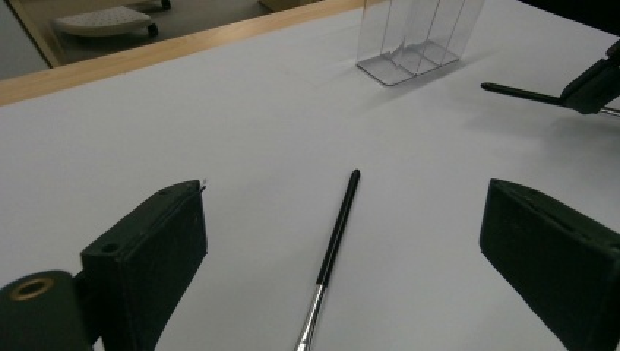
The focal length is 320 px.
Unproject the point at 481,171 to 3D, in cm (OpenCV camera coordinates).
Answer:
(14.4, -0.3, 26.6)

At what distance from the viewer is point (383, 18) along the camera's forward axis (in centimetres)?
30.9

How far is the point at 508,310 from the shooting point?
190 mm

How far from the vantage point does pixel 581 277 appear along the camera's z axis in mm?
64

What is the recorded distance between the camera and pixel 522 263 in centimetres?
8.1

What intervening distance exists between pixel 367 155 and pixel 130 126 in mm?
218

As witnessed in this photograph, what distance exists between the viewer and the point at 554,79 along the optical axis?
36.5cm

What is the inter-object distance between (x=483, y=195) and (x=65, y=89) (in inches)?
17.40

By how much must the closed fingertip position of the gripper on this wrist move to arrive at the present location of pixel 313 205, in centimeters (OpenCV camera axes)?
(-0.8, 1.5, 12.4)

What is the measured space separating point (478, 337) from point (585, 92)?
0.755 ft

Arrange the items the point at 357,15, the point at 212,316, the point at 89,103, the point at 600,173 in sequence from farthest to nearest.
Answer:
1. the point at 357,15
2. the point at 89,103
3. the point at 600,173
4. the point at 212,316

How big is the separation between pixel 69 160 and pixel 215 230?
148 millimetres

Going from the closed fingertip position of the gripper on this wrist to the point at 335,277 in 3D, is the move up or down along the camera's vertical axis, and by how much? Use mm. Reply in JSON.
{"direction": "down", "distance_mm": 57}

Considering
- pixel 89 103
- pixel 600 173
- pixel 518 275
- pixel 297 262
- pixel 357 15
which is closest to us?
pixel 518 275

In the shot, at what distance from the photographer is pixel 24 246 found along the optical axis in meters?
0.208

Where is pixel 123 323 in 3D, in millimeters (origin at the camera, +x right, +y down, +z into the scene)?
(-36, 28, 60)

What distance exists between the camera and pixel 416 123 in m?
0.305

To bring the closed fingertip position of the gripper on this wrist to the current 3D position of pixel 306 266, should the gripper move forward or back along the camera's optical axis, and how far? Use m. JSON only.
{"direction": "forward", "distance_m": 0.091}

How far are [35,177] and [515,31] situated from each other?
58.4 centimetres

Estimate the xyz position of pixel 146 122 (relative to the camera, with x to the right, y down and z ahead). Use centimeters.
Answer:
(-15.4, -5.0, 29.6)

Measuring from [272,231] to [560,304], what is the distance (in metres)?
0.173

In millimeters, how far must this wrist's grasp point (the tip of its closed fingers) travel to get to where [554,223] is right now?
62

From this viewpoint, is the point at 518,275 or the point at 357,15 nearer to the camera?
the point at 518,275

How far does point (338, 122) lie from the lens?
0.995 ft

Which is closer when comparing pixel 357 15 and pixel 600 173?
pixel 600 173

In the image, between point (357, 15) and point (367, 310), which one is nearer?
point (367, 310)

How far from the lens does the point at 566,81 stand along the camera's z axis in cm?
36.4
